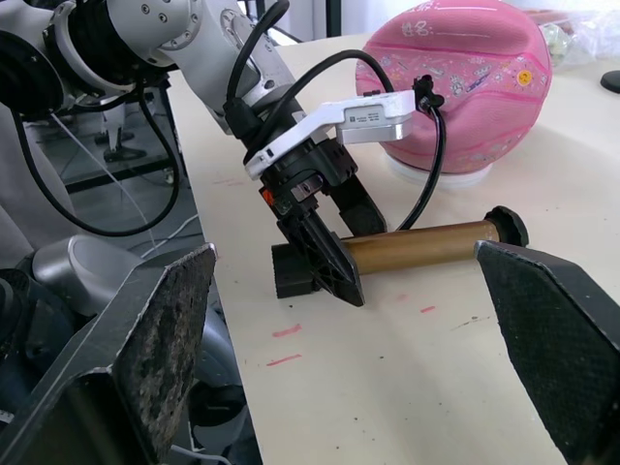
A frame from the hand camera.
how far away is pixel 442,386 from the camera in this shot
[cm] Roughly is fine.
around 23 cm
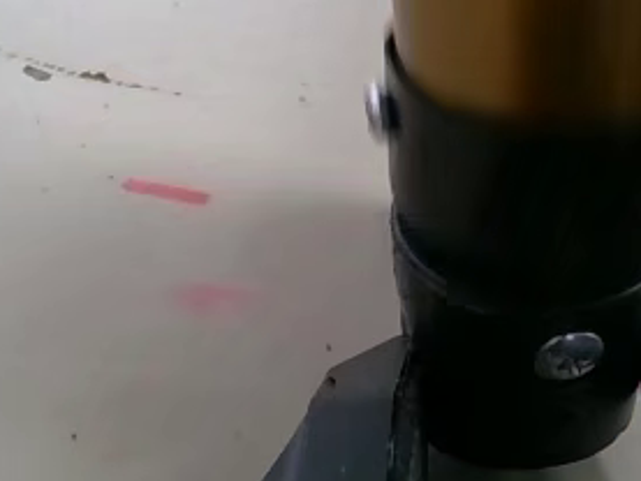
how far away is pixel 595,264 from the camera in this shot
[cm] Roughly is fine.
around 7 cm
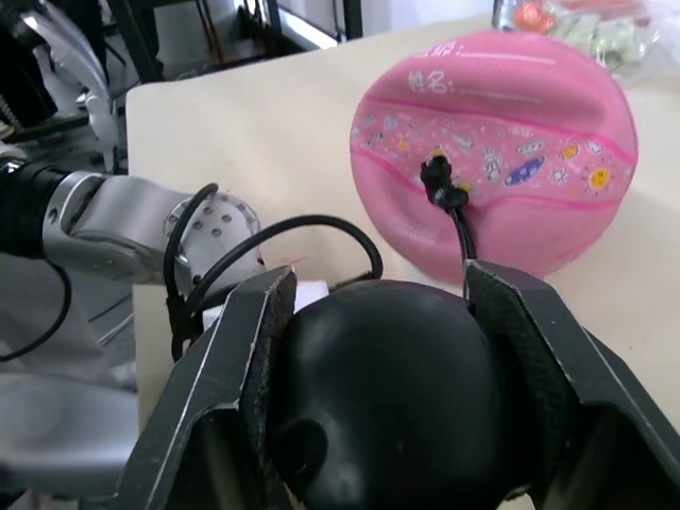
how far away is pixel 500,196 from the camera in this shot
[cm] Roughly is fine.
around 23 cm
